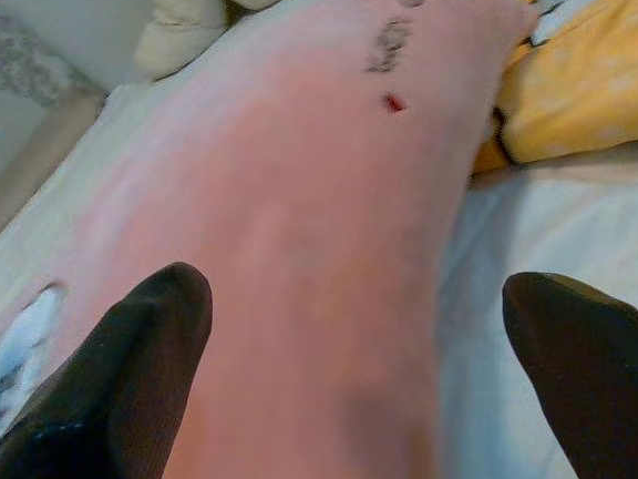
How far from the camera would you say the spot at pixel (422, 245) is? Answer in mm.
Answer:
About 196mm
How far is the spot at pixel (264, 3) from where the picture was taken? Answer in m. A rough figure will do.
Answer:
About 0.93m
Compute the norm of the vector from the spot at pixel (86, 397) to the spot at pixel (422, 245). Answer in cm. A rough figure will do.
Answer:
About 16cm
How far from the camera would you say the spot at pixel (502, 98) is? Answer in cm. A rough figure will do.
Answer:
About 28cm
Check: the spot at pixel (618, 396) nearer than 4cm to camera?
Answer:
No
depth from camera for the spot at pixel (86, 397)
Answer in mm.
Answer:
About 59mm
